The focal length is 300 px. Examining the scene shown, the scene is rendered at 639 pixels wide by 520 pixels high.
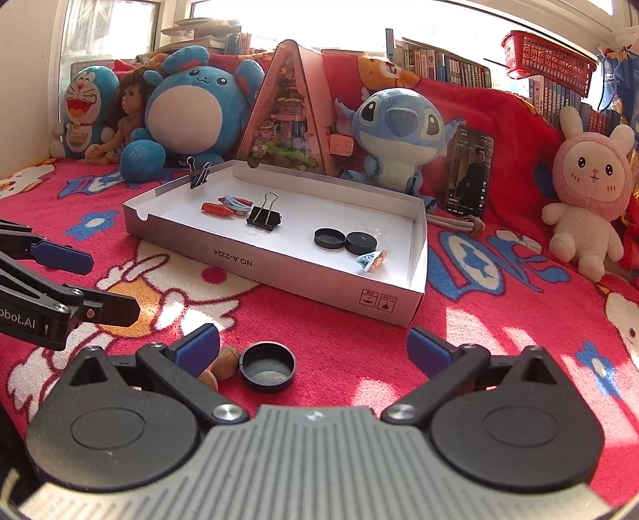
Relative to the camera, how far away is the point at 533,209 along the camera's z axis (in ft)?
1.424

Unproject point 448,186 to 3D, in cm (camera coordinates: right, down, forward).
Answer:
(22.6, -11.8, 46.6)

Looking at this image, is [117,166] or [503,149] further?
[117,166]

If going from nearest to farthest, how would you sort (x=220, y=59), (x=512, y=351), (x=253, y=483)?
(x=253, y=483)
(x=512, y=351)
(x=220, y=59)

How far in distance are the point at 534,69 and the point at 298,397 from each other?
2.191 ft

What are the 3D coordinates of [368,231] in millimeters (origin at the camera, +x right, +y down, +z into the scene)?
(61, -28, 349)

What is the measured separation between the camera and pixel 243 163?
0.447 meters

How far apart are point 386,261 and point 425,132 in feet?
0.726

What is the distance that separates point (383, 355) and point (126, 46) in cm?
106.2

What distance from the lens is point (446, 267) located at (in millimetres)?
303

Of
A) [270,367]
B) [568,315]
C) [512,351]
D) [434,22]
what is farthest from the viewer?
[434,22]

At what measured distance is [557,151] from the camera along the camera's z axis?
0.392 meters

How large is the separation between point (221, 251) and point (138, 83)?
1.608 ft

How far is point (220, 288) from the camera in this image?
0.230 meters

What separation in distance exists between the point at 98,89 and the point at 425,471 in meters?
0.783

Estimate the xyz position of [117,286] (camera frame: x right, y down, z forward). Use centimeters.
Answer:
(-16.6, 2.6, 20.8)

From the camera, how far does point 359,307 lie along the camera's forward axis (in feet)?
0.725

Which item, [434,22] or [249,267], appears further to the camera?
[434,22]

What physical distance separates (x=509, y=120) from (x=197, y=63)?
0.580m

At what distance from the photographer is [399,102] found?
378mm

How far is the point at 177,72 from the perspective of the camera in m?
0.440

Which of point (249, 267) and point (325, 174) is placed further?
point (325, 174)

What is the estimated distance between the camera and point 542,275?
309 mm
